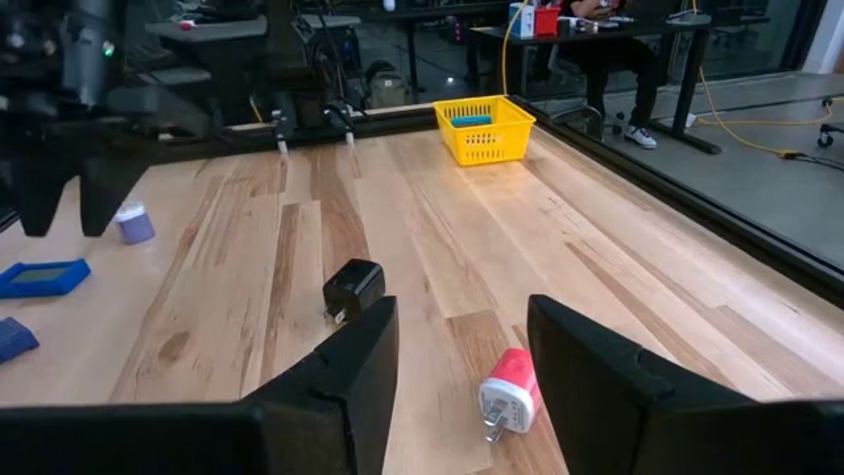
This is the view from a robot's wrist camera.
1. If the black plug @ (352,289) and the red-and-white plug @ (508,396) were packed in a box in reverse order from how the photo shows them, which side would the black plug @ (352,289) be on, right or left?
right
2. If a laser pointer held at the black plug @ (352,289) put its dot on the red-and-white plug @ (508,396), in which direction across the image was it shining, right or left?
right
3. If this picture were rotated 90 degrees counterclockwise, which of the red-and-white plug @ (508,396) or the black plug @ (352,289) would be further left?
the black plug
4. Cropping away the upper part of the picture bit by bit, which of the black plug @ (352,289) or the red-and-white plug @ (508,396) is the last to remain?
the red-and-white plug
